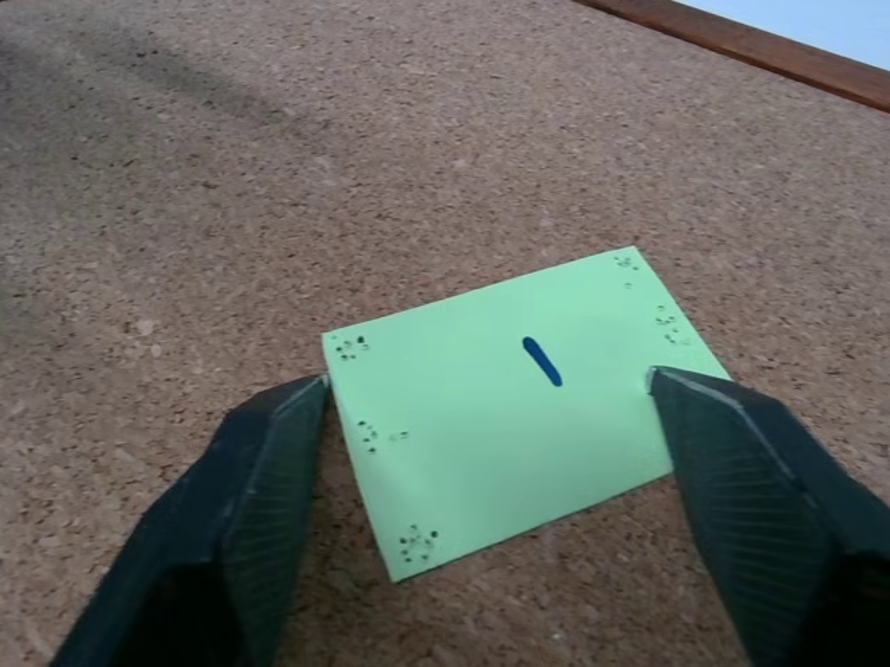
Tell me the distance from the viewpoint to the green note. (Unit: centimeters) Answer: 10.0 cm
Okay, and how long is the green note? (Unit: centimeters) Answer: 7.5 cm
